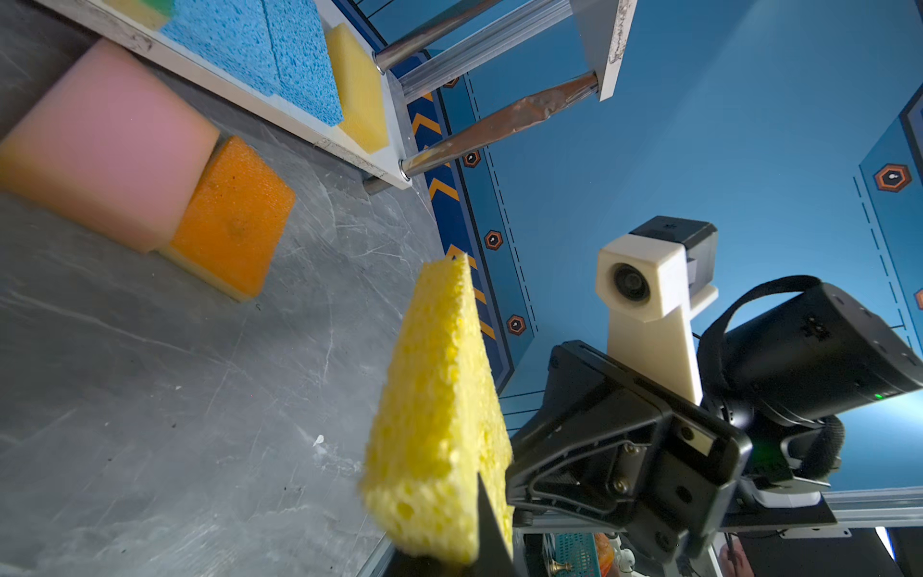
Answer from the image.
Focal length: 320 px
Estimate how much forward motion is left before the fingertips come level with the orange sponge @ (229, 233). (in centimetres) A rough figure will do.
It's 17 cm.

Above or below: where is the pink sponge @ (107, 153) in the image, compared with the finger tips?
The pink sponge @ (107, 153) appears above the finger tips in the image.

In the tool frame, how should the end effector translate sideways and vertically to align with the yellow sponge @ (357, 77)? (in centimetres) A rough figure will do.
Go 9 cm to the left and 12 cm up.

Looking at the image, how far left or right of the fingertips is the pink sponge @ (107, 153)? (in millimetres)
That's 186 mm to the left.

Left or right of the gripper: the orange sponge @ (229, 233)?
Left, no doubt.

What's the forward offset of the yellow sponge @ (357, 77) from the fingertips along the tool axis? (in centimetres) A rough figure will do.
Roughly 35 cm ahead of the tips.

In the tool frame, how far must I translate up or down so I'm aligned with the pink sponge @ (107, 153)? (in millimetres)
The up/down offset of the pink sponge @ (107, 153) from the tool axis, in the tool frame, is 68 mm up.

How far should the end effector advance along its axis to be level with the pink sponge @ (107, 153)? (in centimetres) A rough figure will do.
That'd be 13 cm.

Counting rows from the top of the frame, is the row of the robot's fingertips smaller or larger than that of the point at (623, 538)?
The row number is smaller for the robot's fingertips.

